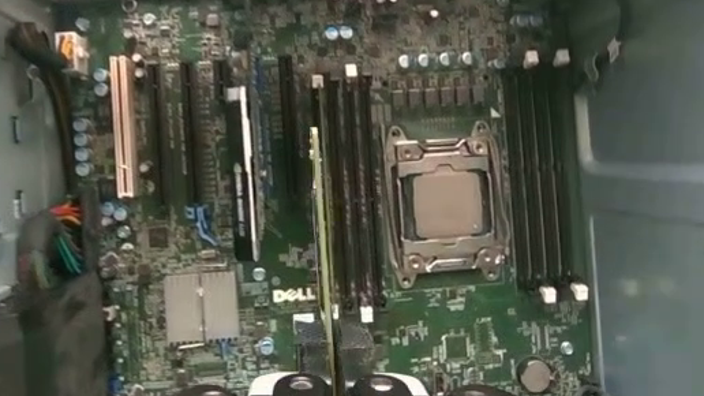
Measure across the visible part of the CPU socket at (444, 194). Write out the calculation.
Actual size ≈ 8.3 cm
Endpoints: (440, 140), (450, 270)
Apparent size = √((450 - 440)² + (270 - 140)²) = 130 px
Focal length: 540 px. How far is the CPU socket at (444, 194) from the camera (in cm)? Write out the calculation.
Distance from the camera = focal length × actual size / apparent size = 540 × 8.3 / 130 = 34.5 cm
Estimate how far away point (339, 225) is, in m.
0.341
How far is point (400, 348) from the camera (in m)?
0.344
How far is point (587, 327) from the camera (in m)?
0.350
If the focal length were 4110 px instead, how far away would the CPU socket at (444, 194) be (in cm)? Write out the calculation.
Distance from the camera = focal length × actual size / apparent size = 4110 × 8.3 / 130 = 262.4 cm
